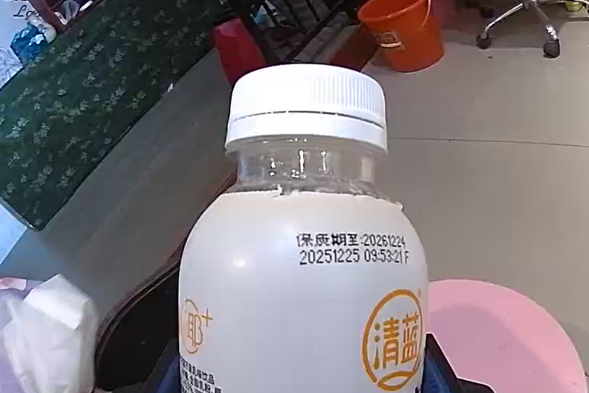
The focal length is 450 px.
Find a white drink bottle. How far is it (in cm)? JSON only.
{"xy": [303, 347], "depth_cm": 8.6}
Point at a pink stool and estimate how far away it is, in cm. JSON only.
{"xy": [505, 347], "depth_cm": 47.7}
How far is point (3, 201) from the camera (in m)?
1.987
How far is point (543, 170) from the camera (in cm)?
97.5
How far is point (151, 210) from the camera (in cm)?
154.4
